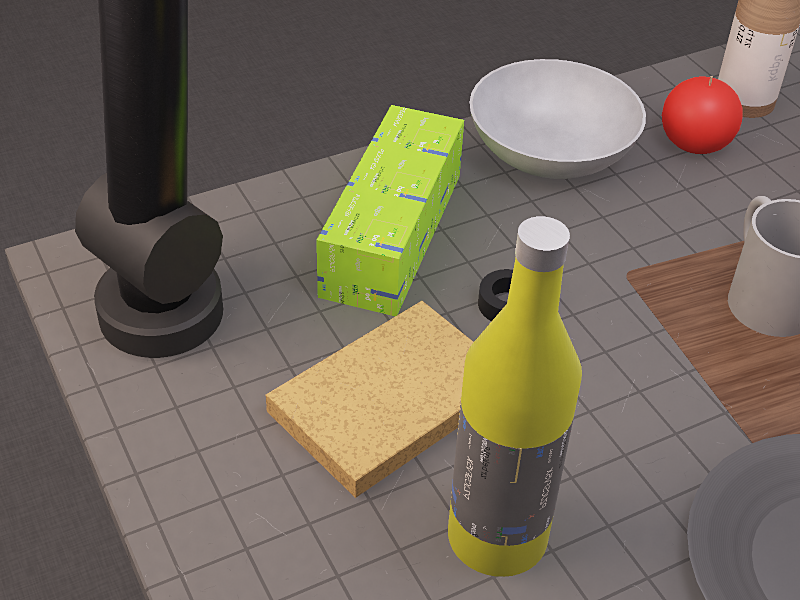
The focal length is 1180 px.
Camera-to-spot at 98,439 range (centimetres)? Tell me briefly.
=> 94.9 centimetres or so.
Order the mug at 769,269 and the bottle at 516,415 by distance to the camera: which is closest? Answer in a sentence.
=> It's the bottle.
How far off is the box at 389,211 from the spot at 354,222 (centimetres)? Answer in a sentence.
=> The distance is about 3.5 centimetres.
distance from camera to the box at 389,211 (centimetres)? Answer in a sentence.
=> The box at 389,211 sits about 105.3 centimetres away.
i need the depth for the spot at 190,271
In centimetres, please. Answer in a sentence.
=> The spot at 190,271 sits about 97.6 centimetres away.
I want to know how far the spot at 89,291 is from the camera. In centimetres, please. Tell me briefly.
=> About 107.0 centimetres.
